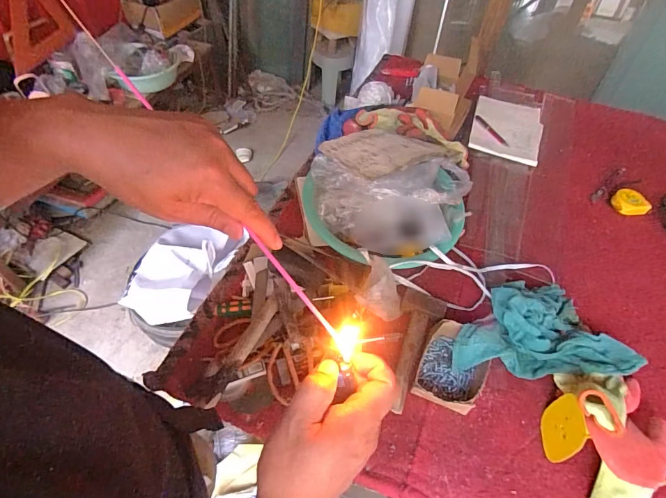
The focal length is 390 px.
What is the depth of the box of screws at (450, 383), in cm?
65.1
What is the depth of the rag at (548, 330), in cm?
69.6
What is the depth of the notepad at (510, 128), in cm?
109.0
